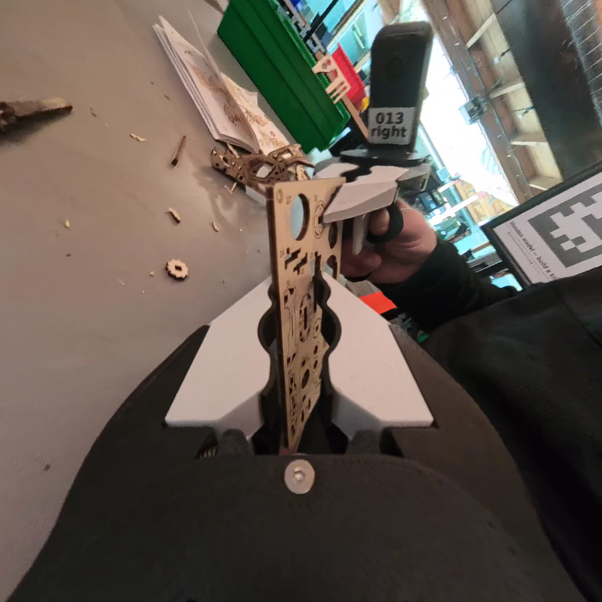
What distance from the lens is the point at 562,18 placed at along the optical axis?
2.685m

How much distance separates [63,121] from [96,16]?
16.6 centimetres

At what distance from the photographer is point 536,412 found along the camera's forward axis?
181mm

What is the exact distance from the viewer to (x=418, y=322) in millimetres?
390

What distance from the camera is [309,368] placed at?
164 mm

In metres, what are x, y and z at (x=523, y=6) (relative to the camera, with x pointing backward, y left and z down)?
(-2.737, -2.414, -3.189)

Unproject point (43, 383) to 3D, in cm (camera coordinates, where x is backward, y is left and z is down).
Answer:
(-10.2, 10.4, 3.3)

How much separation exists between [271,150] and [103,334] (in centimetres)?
36.1

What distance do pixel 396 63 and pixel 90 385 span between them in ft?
0.943

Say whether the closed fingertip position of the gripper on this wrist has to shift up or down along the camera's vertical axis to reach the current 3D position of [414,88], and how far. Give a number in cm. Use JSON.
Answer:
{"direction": "up", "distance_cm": 15.3}

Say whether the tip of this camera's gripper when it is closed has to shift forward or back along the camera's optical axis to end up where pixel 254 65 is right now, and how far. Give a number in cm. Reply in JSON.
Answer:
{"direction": "forward", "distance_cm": 33.6}

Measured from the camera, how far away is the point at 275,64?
47.8 cm

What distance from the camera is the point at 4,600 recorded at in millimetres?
75

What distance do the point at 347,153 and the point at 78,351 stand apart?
24.4cm

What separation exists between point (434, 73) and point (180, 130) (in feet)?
21.799

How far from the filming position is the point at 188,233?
0.197 m

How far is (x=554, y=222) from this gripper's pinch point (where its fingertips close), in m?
0.794

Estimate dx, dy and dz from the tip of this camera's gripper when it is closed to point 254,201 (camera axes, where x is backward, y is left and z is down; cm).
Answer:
(-14.5, 5.5, -10.1)

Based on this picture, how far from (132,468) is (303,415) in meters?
0.126

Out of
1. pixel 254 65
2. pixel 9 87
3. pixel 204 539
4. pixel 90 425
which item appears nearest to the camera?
pixel 204 539

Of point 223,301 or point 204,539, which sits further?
point 223,301

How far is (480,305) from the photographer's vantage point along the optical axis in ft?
1.145

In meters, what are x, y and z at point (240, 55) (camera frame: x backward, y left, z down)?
(-0.484, 0.116, -0.472)

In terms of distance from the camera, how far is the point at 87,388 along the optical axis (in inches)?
4.38

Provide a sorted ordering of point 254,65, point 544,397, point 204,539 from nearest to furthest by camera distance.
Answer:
point 204,539, point 544,397, point 254,65

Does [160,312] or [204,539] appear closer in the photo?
[204,539]

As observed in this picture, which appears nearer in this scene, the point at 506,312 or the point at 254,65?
the point at 506,312
